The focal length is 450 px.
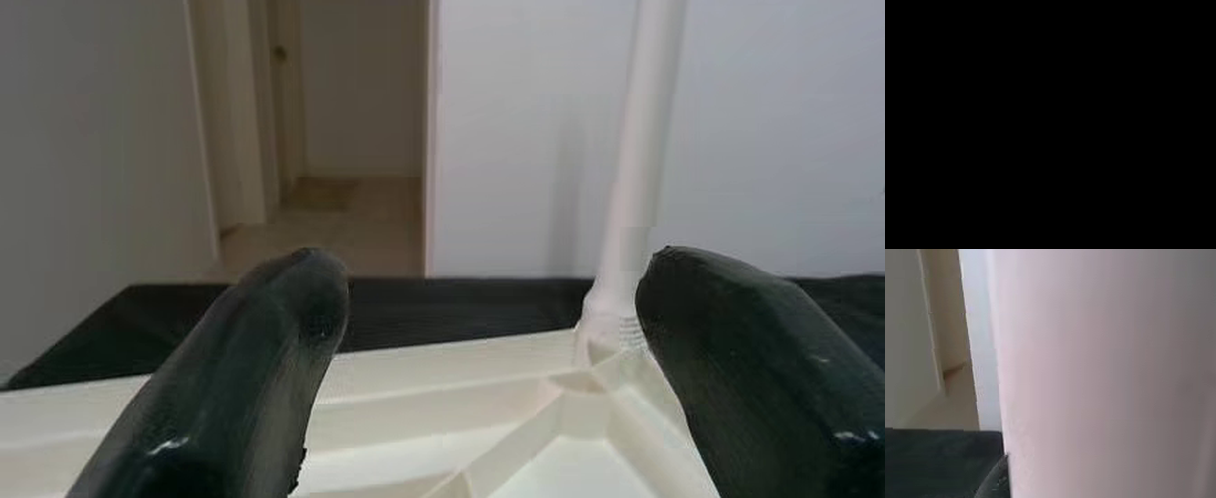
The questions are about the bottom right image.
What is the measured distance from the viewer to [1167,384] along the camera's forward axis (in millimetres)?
52

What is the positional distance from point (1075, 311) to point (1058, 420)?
0.015 m

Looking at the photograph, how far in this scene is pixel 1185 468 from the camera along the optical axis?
54mm

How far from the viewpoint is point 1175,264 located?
0.049 m

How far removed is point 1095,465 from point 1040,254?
2.7 cm

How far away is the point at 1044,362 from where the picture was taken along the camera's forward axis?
2.27 inches

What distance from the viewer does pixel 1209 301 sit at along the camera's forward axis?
0.158ft

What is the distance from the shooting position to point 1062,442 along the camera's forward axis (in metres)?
0.060

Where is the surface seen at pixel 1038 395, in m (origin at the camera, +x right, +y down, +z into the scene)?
(-0.002, 0.003, 0.060)

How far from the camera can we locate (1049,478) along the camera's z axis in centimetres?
6.4

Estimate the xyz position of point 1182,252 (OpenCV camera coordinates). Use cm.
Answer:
(1.4, -1.3, 4.8)

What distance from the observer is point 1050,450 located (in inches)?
2.46

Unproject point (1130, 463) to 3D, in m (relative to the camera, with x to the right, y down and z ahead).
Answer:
(0.010, 0.012, 0.056)

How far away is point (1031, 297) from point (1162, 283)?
16mm

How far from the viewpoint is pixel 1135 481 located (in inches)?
2.24
